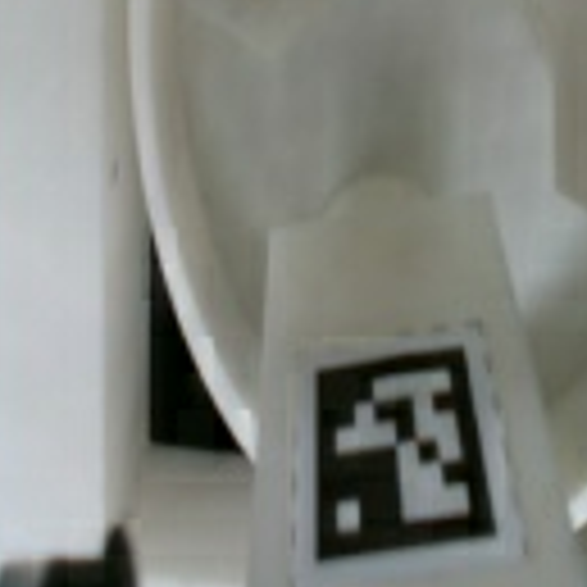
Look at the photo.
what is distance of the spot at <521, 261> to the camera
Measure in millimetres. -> 139 millimetres
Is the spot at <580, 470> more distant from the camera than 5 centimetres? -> yep
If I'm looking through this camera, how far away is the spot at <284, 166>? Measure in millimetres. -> 140 millimetres
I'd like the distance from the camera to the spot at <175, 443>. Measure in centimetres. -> 14.8 centimetres
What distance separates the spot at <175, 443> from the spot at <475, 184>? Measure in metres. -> 0.067 metres
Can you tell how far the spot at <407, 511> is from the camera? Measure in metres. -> 0.081 metres
